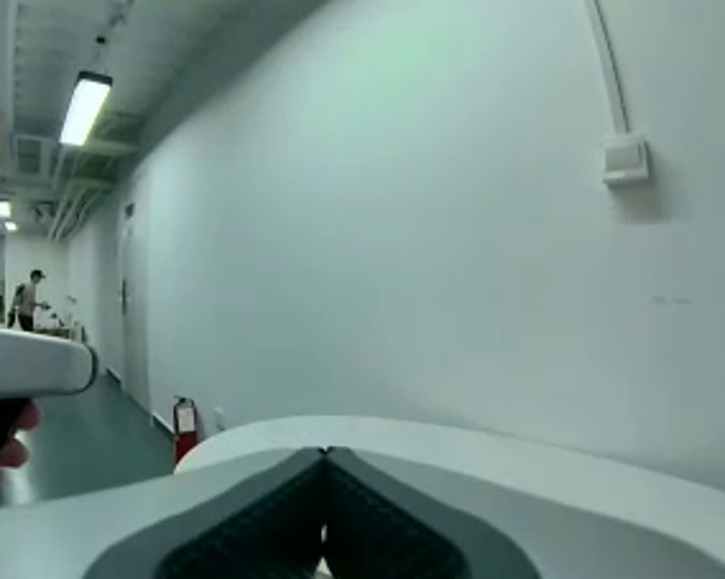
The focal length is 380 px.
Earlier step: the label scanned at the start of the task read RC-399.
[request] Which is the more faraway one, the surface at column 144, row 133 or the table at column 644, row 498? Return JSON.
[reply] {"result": "surface at column 144, row 133"}
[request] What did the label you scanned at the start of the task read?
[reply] The label read RC-399.
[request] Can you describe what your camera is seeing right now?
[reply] I see a long, pale wall running down a corridor with a green floor and bright ceiling lights. My gripper's dark fingers are at the bottom, in front of a white rounded surface. Farther away on the left, someone is standing near some equipment.
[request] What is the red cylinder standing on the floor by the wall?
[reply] It is a fire extinguisher.
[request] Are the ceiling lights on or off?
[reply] The ceiling lights are on.
